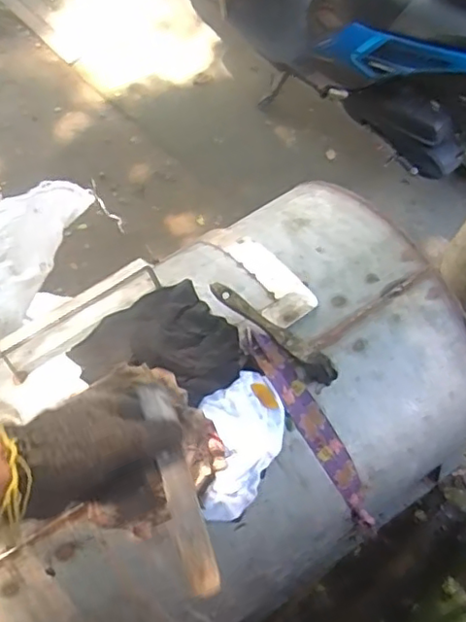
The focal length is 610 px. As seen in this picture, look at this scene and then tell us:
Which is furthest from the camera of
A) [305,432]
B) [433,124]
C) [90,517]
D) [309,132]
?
[309,132]

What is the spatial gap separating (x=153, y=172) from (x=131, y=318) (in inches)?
68.16

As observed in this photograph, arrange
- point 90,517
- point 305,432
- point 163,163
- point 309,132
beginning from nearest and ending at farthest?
1. point 90,517
2. point 305,432
3. point 309,132
4. point 163,163

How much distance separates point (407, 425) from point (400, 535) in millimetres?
974

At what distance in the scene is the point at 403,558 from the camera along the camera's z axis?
156.4 centimetres

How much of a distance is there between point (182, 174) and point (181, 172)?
0.033 ft

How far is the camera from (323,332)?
738mm

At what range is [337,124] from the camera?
2100mm

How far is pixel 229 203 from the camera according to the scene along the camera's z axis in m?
2.37

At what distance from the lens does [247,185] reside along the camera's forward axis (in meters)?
2.35

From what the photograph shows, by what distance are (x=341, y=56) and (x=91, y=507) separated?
163.5 cm

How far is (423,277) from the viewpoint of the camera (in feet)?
2.63

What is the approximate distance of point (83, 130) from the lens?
2.50m

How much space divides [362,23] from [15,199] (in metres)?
1.08

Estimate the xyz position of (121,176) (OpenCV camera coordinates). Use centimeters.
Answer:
(-42.3, -51.3, 236.1)

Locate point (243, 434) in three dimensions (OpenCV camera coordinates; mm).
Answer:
(12, 138, 679)

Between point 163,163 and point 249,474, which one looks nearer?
point 249,474

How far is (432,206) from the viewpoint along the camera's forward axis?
2.05 meters

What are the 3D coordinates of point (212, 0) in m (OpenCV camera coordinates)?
(-0.081, -1.229, 2.455)

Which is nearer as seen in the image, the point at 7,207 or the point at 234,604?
the point at 234,604

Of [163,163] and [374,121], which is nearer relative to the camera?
[374,121]

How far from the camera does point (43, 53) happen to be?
2.42 m

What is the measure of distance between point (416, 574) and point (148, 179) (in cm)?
164.4
